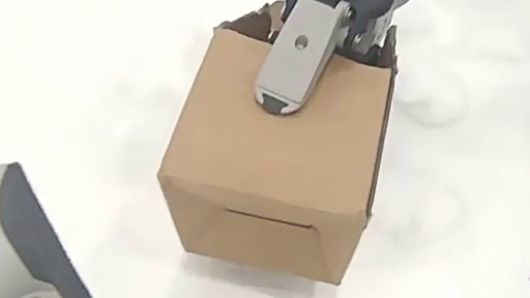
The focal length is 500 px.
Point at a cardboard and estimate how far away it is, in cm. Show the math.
Location: (258, 190)
Opposite edges: (180, 117), (379, 161)
Apparent span = sqrt((379 - 180)^2 + (161 - 117)^2) = 204 px
Real span ≈ 8.0 cm
Depth = focal length * real span / apparent span = 500 * 8.0 / 204 = 19.6 cm
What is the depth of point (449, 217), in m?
0.319
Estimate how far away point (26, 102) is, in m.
0.305
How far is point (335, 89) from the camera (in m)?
0.208
